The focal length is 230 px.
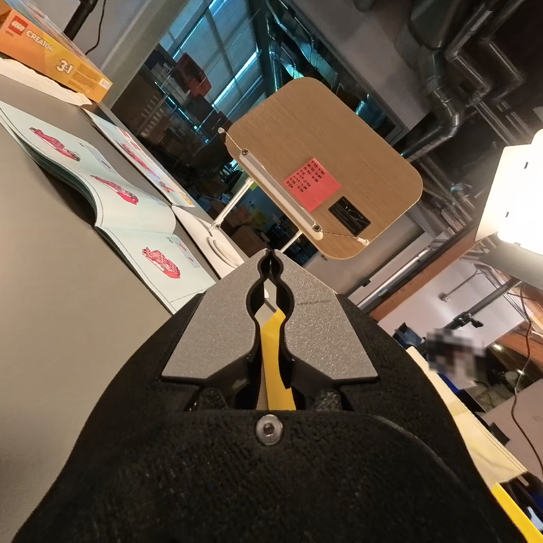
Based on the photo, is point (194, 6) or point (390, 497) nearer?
point (390, 497)

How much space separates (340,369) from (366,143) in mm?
481

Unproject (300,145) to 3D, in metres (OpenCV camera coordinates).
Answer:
(0.055, -0.238, 0.431)

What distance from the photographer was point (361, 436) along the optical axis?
4.9 cm

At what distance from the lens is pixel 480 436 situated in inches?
7.52

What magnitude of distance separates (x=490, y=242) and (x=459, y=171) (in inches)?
39.88

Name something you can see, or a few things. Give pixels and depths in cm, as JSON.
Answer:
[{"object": "orange box", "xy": [53, 50], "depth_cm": 37.7}]

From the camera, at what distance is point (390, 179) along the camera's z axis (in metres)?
0.418

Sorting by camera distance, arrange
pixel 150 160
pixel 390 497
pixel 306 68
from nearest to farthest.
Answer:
1. pixel 390 497
2. pixel 150 160
3. pixel 306 68

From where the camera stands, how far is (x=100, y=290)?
0.172 m

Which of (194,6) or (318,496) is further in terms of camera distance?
(194,6)

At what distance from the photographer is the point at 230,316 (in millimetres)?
86

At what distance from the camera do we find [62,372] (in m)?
0.118

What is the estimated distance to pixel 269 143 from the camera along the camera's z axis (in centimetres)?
43.2

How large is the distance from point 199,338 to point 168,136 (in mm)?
4583

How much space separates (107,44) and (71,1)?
376 millimetres

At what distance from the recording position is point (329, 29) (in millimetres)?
2381

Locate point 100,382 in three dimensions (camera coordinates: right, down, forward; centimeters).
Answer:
(-9.6, 6.2, 12.8)
